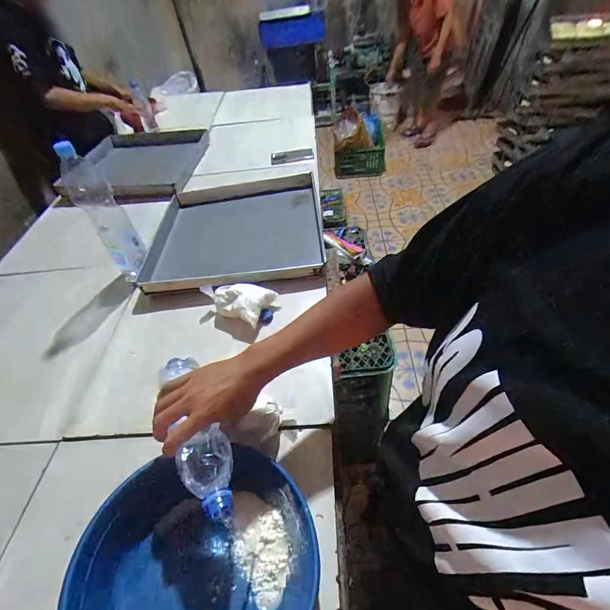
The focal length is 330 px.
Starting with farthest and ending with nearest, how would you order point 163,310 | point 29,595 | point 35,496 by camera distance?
point 163,310
point 35,496
point 29,595

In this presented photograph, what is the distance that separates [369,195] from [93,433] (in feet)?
8.546

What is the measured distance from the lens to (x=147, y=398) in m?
0.620

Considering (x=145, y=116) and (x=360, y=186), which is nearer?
(x=145, y=116)

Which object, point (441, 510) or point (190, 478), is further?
point (190, 478)

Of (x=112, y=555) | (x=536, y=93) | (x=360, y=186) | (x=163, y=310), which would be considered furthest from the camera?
(x=360, y=186)

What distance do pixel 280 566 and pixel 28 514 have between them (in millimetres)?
479

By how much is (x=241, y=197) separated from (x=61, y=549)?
96.0 cm

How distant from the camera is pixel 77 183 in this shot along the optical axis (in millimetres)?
727

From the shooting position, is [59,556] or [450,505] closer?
[450,505]

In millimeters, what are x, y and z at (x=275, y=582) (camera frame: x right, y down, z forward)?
(-37, 344, 404)

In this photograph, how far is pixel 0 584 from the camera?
51.9 centimetres

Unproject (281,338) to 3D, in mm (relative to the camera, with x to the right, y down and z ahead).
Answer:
(-34, 47, 462)

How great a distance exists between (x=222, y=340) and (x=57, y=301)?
698 millimetres

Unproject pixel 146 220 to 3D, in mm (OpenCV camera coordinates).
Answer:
(-594, -317, 1220)

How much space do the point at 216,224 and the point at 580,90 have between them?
2.450 metres

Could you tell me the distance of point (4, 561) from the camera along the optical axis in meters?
0.536

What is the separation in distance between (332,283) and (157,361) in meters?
0.499

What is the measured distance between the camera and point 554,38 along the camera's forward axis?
6.521 feet

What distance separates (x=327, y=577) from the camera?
16.25 inches

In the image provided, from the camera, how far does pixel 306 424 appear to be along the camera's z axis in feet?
1.812

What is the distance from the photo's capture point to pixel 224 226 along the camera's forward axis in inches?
49.70

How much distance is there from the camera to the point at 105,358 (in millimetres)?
709
